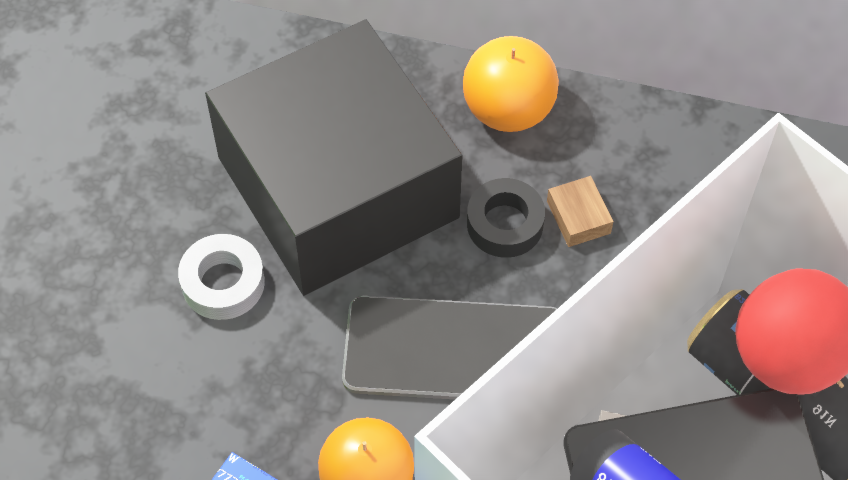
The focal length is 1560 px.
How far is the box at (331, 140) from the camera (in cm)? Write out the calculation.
True span ≈ 16.0 cm
Edge pixels: (289, 54), (388, 253)
Apparent span = √((388 − 289)² + (253 − 54)²) = 222 px
Distance = focal length × true span ÷ apparent span = 1560 × 16.0 ÷ 222 = 112.4 cm
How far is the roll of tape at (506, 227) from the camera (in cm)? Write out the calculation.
True span ≈ 6.0 cm
Edge pixels: (506, 178), (506, 257)
Apparent span = 257 − 178 = 79 px
Distance = focal length × true span ÷ apparent span = 1560 × 6.0 ÷ 79 = 118.5 cm
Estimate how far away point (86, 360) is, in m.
1.089
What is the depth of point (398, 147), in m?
1.074
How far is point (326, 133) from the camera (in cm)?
108.0
